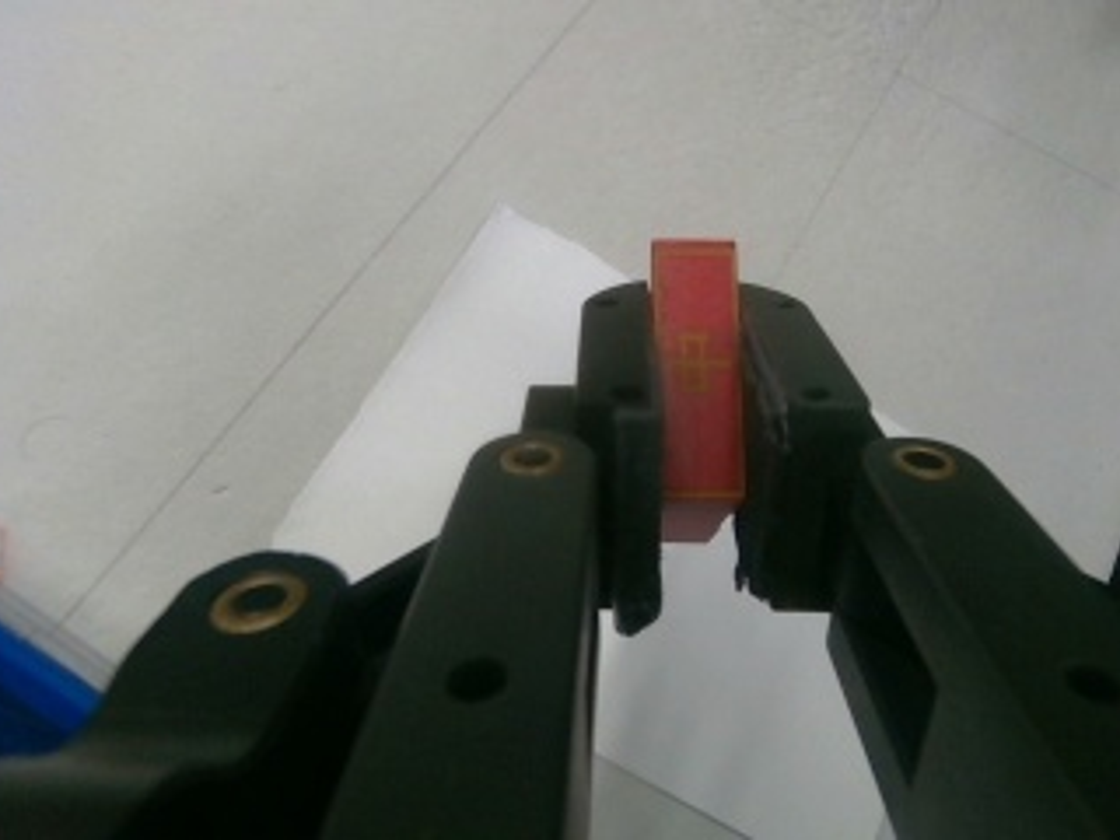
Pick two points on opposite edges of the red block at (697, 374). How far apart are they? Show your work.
Actual size ≈ 4.3 cm
Edge pixels: (693, 241), (704, 539)
Apparent size = √((704 - 693)² + (539 - 241)²) = 298 px
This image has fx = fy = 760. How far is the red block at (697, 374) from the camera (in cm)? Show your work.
Depth = focal length × actual size / apparent size = 760 × 4.3 / 298 = 11.0 cm
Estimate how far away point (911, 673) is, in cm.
7.7
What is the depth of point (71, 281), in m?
0.182
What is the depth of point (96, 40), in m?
0.206
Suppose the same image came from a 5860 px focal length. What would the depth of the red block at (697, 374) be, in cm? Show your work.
Depth = focal length × actual size / apparent size = 5860 × 4.3 / 298 = 84.6 cm
